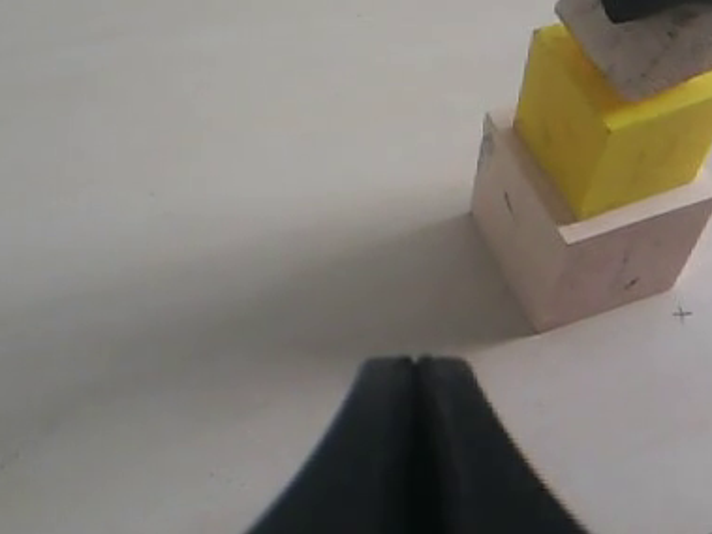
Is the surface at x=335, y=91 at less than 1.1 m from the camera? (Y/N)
Y.

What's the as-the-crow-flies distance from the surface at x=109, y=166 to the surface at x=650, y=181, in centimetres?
About 28.4 cm.

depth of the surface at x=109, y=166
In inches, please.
About 19.8 in.

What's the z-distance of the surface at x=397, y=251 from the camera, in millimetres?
About 474 mm.

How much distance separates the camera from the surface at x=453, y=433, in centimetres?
About 9.6 cm.

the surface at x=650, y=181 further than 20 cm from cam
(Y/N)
Y.

